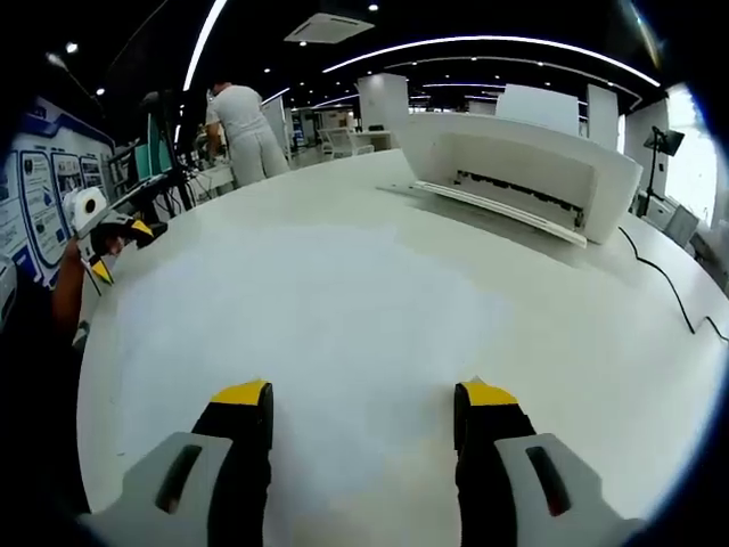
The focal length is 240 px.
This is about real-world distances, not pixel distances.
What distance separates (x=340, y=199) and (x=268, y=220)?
130 mm

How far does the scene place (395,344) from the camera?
0.493ft

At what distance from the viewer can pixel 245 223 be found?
14.22 inches

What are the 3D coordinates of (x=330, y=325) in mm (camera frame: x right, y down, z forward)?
(-23, 35, 169)

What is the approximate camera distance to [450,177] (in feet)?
1.305

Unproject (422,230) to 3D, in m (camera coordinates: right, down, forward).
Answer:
(0.071, -0.056, 0.281)

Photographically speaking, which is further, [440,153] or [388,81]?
[388,81]

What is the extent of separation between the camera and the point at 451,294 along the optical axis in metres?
0.184

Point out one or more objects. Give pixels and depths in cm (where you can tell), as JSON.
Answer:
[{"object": "faint white sheets", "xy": [308, 329], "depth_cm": 16.6}, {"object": "white printer", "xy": [518, 171], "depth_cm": 29.5}, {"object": "black cable", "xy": [682, 309]}]

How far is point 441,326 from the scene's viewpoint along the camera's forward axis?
159 millimetres

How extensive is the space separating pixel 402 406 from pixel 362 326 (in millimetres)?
65

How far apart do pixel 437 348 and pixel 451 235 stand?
16.6cm

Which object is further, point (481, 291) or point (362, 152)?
point (362, 152)

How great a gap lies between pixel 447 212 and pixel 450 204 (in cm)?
3.8

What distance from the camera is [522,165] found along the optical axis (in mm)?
279

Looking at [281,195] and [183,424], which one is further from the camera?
[281,195]

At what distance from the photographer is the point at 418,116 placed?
31.8cm

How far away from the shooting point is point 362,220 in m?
0.319
